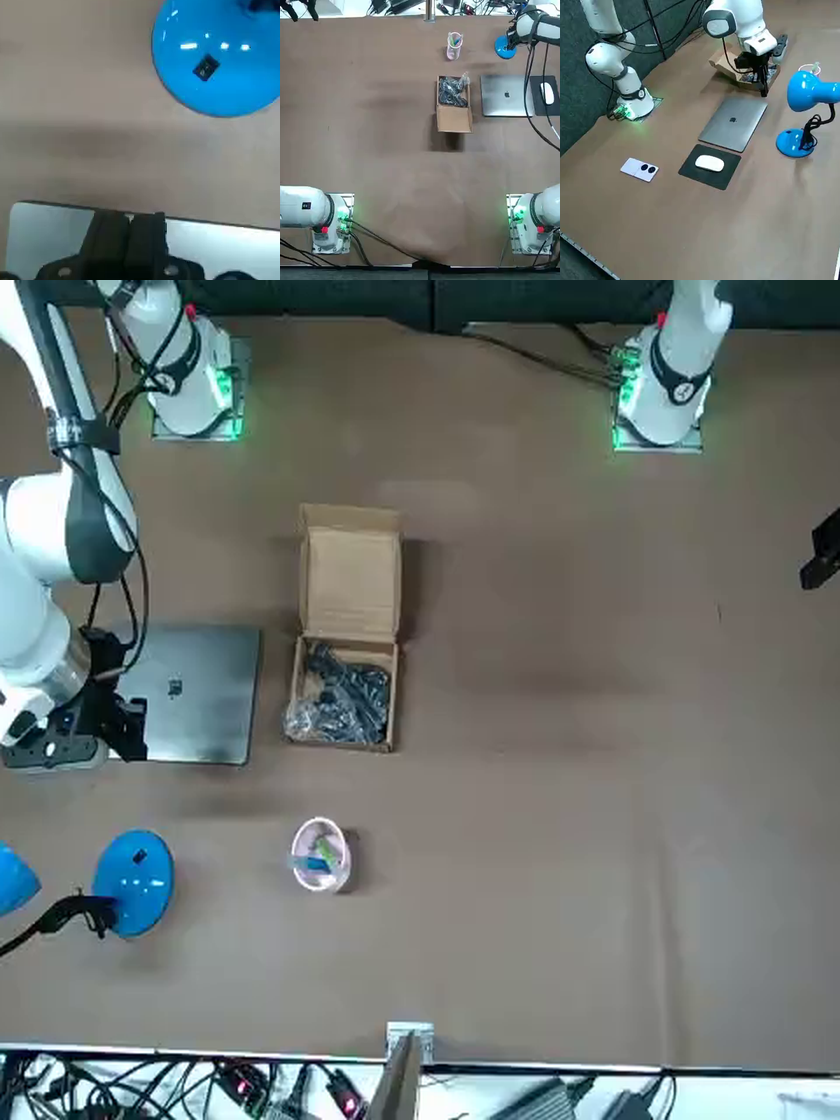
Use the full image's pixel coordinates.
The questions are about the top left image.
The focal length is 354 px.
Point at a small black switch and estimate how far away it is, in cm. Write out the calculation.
Pixel: (203, 69)
Edges: (198, 77), (214, 58)
Apparent size = √((214 - 198)² + (77 - 58)²) = 25 px
Actual size ≈ 2.1 cm
Distance = focal length · actual size / apparent size = 354 · 2.1 / 25 = 29.7 cm
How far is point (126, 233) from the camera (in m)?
0.128
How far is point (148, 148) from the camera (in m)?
0.337
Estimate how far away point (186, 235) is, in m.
0.327
